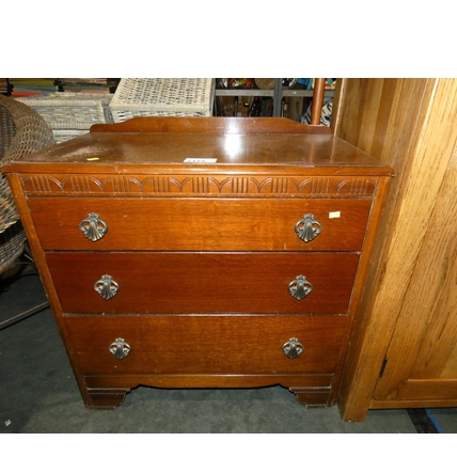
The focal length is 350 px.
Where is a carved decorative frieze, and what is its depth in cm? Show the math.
Pixel: (198, 184)
Opposite edges: (21, 180), (374, 187)
Size in pixels = √((374 − 21)² + (187 − 180)²) = 353 px
Physical size ≈ 67.0 cm
Distance from the camera = focal length × physical size ÷ size in pixels = 350 × 67.0 ÷ 353 = 66.4 cm
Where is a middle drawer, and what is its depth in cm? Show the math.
Pixel: (204, 282)
Opposite edges: (54, 282), (351, 282)
Size in pixels = 351 − 54 = 297 px
Physical size ≈ 64.3 cm
Distance from the camera = focal length × physical size ÷ size in pixels = 350 × 64.3 ÷ 297 = 75.8 cm
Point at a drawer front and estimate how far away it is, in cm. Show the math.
Pixel: (198, 223)
Opposite edges: (34, 223), (364, 226)
Size in pixels = √((364 − 34)² + (226 − 223)²) = 330 px
Physical size ≈ 65.7 cm
Distance from the camera = focal length × physical size ÷ size in pixels = 350 × 65.7 ÷ 330 = 69.7 cm
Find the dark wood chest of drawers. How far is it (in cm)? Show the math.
Pixel: (203, 252)
Opposite edges: (30, 242), (366, 258)
Size in pixels = √((366 − 30)² + (258 − 242)²) = 336 px
Physical size ≈ 71.6 cm
Distance from the camera = focal length × physical size ÷ size in pixels = 350 × 71.6 ÷ 336 = 74.6 cm
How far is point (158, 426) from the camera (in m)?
0.915
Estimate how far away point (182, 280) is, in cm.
76.0
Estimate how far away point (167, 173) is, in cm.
65.6
